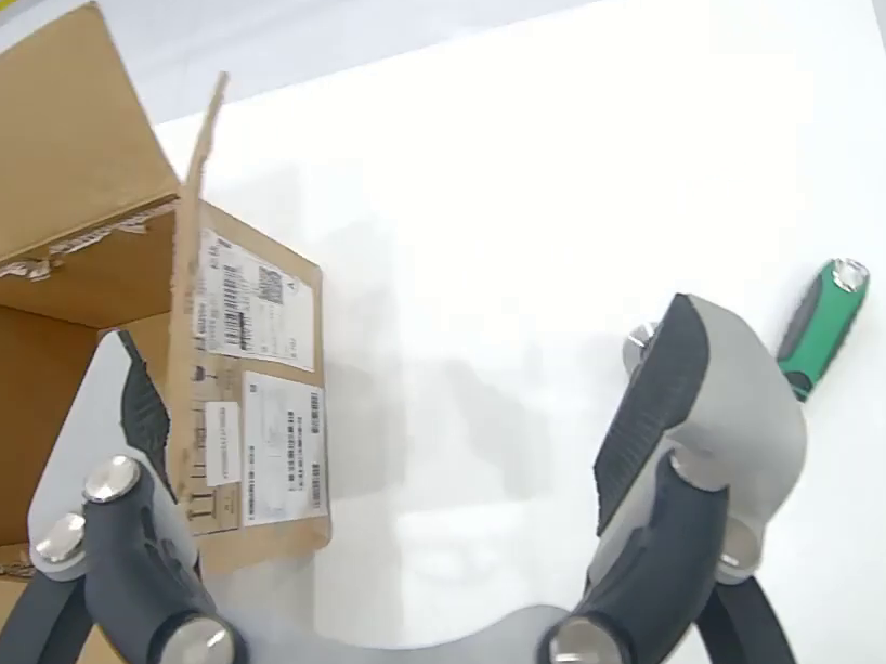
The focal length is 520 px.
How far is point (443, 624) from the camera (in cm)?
35.4
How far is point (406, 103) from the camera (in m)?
0.478
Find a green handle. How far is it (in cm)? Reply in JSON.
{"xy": [824, 316], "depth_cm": 28.3}
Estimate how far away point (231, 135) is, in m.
0.576
